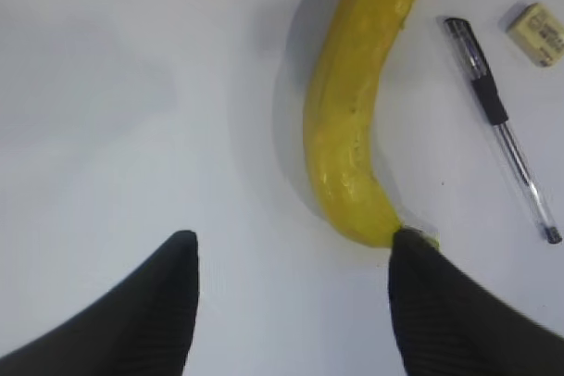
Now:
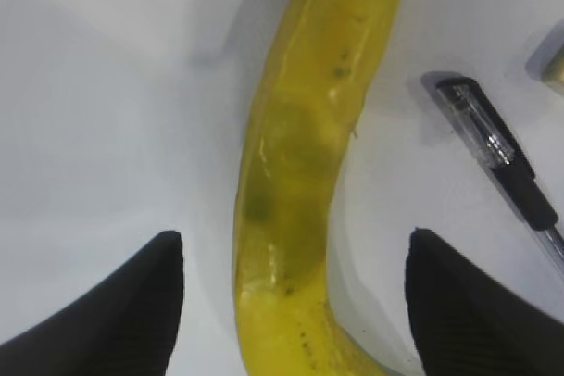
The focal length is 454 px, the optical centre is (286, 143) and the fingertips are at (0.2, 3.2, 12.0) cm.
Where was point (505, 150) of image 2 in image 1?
[481, 68]
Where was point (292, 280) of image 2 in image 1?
[356, 103]
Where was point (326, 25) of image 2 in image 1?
out of view
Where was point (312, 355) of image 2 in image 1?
[359, 157]
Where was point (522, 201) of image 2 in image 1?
[486, 105]
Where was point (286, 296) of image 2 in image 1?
[351, 113]
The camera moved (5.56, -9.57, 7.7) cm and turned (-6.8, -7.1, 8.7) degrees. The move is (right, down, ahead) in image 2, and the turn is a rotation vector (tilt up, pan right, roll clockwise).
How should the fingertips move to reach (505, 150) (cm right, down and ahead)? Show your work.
Same point in image 1: (481, 68)
Lens distortion: small
With the camera's turn undone = (481, 68) rotated by (6.8, 7.1, -8.7) degrees = (540, -32)
Parallax in y = -32 - 150 = -182 px
Pixels from centre = -32 - 143 = -175 px
Depth = (focal length · move down - pixels from centre · move ahead) / parallax = (454 · (-9.57) - (-175) · 7.7) / (-182) = (-4344.78 - (-1347.5)) / (-182) = -2997.28 / (-182) = 16.5 cm
Right of the camera = (x - centre x) · depth / focal length = (505 - 286) · 16.5 / 454 = 8.0 cm
Down from the camera = (y - centre y) · depth / focal length = (150 - 143) · 16.5 / 454 = 0.3 cm
Offset = (right, down, depth) - fingertips = (8.0, 0.3, 16.5) - (0.2, 3.2, 12.0) = (7.8, -2.9, 4.5) cm
If I closed now, would that point be between the fingertips? no
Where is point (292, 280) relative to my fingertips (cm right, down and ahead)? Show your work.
Same point in image 1: (356, 103)
Lens distortion: small
With the camera's turn undone = (356, 103) rotated by (6.8, 7.1, -8.7) degrees = (405, 31)
Parallax in y = 31 - 280 = -249 px
Pixels from centre = 31 - 143 = -112 px
Depth = (focal length · move down - pixels from centre · move ahead) / parallax = (454 · (-9.57) - (-112) · 7.7) / (-249) = (-4344.78 - (-862.4)) / (-249) = -3482.38 / (-249) = 14.0 cm
Right of the camera = (x - centre x) · depth / focal length = (292 - 286) · 14.0 / 454 = 0.2 cm
Down from the camera = (y - centre y) · depth / focal length = (280 - 143) · 14.0 / 454 = 4.2 cm
Offset = (right, down, depth) - fingertips = (0.2, 4.2, 14.0) - (0.2, 3.2, 12.0) = (0.0, 1.0, 2.0) cm
If I closed now, would that point be between the fingertips? maybe
